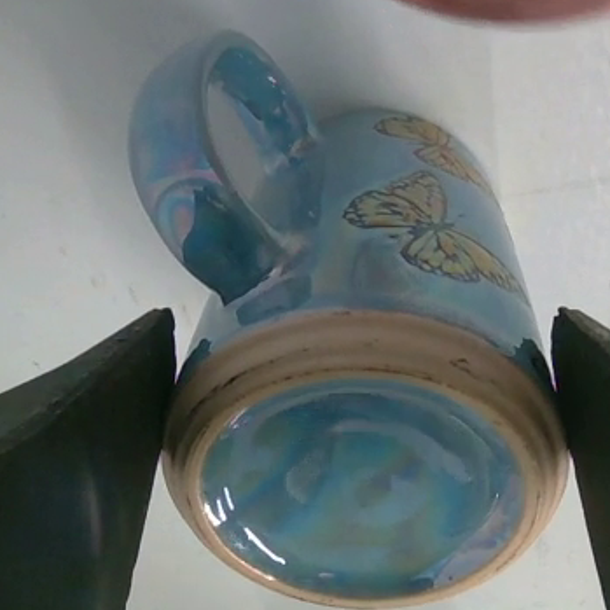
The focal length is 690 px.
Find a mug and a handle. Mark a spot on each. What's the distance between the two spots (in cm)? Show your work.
Mug: at (364, 457), depth ~ 12.5 cm
Handle: at (228, 240), depth ~ 13.4 cm
Difference in the image plane ~ 4.8 cm
Depth difference = 13.4 - 12.5 = 0.9 cm
Distance = sqrt(difference in the image plane**2 + depth difference**2) = sqrt(4.8**2 + 0.9**2) = 4.9 cm
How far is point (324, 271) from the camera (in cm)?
13.0
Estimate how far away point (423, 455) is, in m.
0.124
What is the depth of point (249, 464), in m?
0.125
